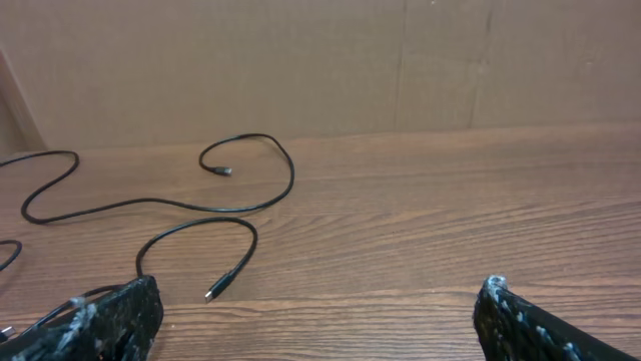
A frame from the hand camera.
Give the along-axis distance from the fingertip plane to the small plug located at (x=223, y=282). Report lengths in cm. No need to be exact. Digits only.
17

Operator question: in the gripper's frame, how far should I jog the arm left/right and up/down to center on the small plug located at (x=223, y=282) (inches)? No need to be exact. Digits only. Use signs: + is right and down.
[-4, 6]

